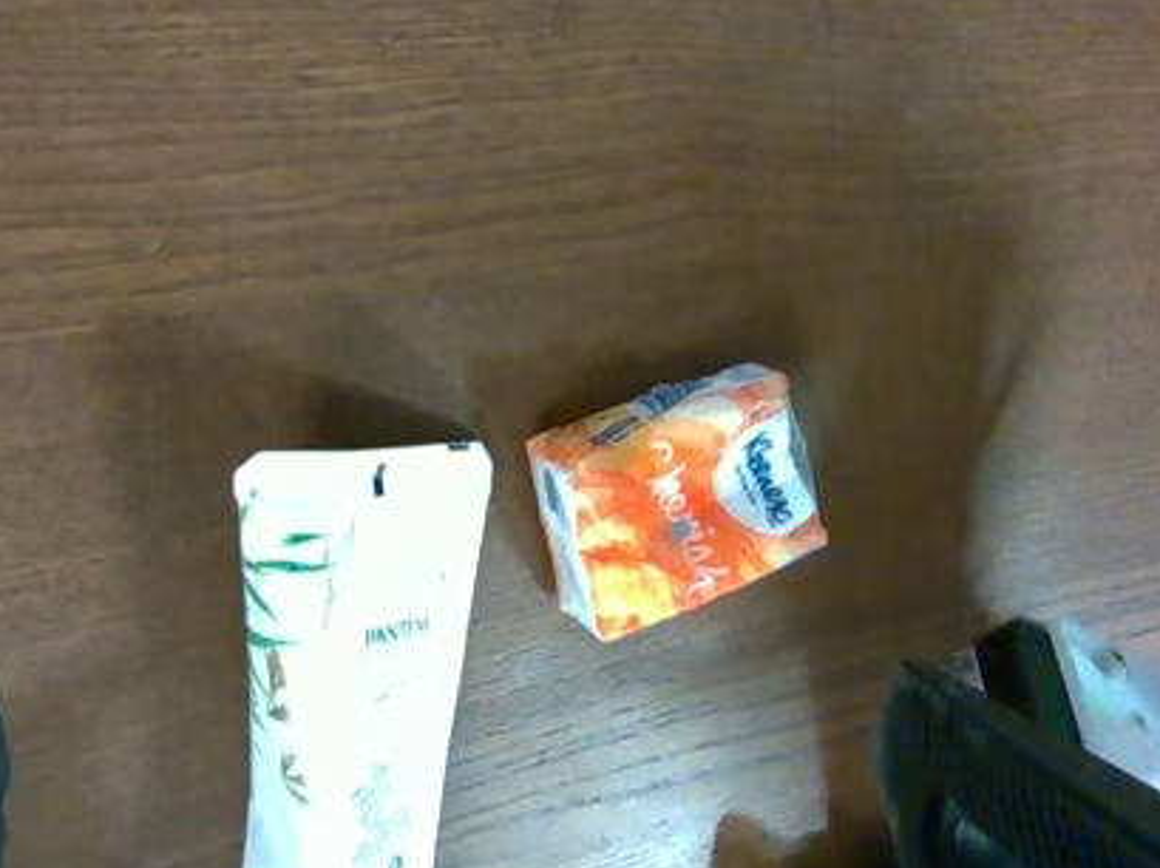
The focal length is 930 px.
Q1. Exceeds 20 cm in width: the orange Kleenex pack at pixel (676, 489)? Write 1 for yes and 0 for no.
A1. 0

